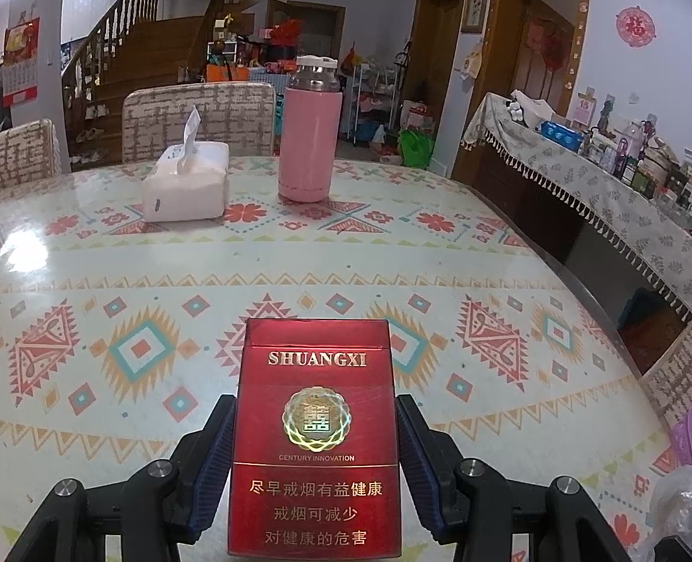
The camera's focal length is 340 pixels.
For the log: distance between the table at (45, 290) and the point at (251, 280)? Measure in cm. 20.9
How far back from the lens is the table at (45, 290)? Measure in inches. 8.9
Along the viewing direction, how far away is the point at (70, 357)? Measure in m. 0.179
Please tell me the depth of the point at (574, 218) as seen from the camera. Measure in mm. 1437
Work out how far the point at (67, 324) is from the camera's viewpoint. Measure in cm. 20.2
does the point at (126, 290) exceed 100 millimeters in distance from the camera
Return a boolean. True
